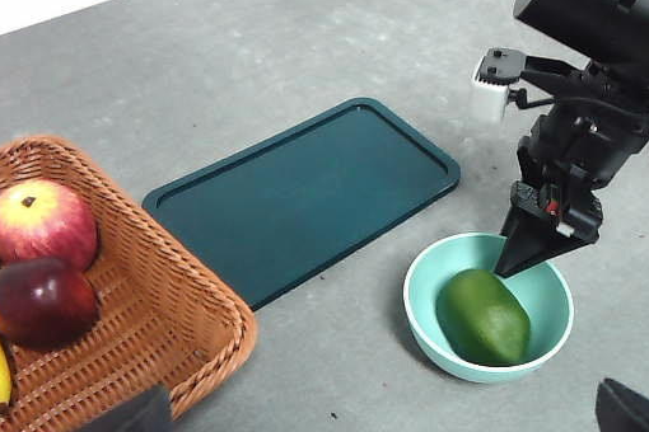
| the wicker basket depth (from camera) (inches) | 16.8 |
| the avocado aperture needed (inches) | 2.1 |
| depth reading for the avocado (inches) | 16.3 |
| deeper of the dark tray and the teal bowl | dark tray |
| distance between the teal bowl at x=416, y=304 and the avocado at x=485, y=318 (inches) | 2.1 |
